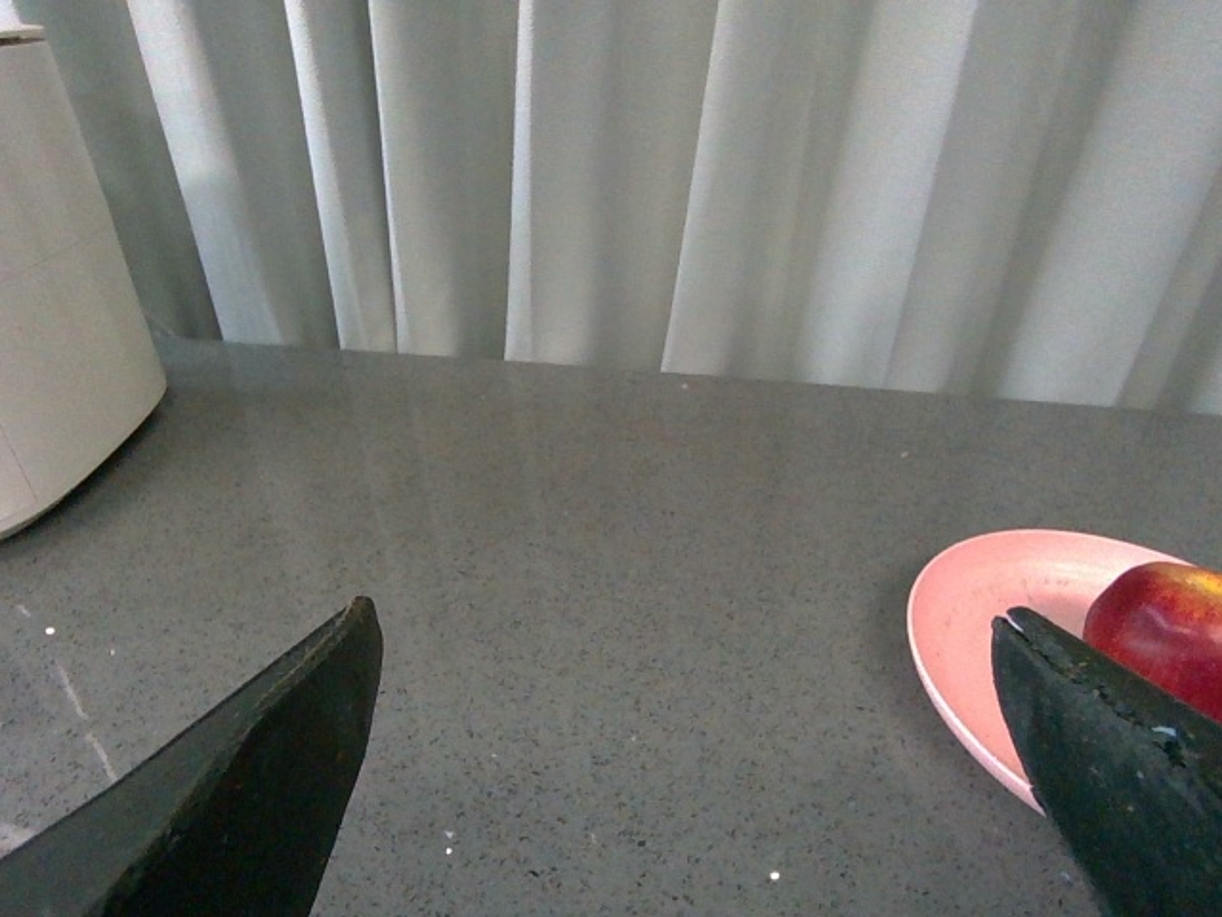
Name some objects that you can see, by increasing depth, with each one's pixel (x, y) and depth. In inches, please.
- red apple: [1161, 621]; 13.9 in
- pink plate: [953, 602]; 17.6 in
- white cylindrical container: [81, 369]; 21.0 in
- white curtain: [984, 197]; 24.3 in

